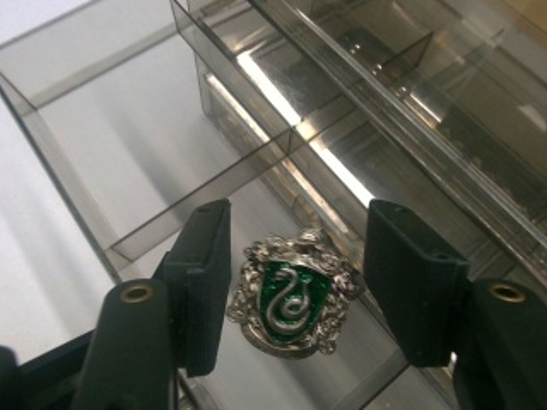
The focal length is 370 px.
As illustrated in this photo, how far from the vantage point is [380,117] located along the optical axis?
0.111 m

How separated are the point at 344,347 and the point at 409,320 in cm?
11.0

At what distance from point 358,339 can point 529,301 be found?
124mm

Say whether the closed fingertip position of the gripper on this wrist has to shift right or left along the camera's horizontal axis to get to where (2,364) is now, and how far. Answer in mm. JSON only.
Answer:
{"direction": "left", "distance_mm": 43}

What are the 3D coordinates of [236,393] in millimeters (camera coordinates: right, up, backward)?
(-16, -84, -165)

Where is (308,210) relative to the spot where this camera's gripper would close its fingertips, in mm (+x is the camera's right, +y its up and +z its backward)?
(14, 3, -84)

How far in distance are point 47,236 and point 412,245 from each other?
0.593 ft

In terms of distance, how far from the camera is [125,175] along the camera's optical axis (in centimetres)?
20.3

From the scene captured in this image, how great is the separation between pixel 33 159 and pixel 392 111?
0.192 m

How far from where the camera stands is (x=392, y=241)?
3.26 inches

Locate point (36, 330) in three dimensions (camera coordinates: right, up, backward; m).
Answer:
(-0.110, -0.058, -0.167)

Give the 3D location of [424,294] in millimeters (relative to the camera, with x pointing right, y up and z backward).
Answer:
(28, -17, -71)

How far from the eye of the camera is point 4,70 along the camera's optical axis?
11.2 centimetres

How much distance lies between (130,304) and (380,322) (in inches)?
5.73

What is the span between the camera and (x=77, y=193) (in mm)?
196

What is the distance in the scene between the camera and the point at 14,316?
0.551ft

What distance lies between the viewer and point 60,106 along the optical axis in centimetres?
21.7

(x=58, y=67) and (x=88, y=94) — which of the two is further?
(x=88, y=94)

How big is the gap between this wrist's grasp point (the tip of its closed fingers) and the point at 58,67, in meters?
0.097

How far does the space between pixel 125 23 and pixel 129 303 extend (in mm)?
243

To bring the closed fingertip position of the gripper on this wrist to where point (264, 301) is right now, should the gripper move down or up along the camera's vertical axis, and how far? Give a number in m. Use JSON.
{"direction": "down", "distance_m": 0.017}

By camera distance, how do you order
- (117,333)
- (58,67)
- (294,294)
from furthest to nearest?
(58,67), (294,294), (117,333)

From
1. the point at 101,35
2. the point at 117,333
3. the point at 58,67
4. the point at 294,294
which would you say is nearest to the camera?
the point at 117,333

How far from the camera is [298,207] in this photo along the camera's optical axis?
200mm

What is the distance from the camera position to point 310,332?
0.094m

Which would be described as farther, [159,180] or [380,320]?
[159,180]

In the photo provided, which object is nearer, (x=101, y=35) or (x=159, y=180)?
(x=159, y=180)
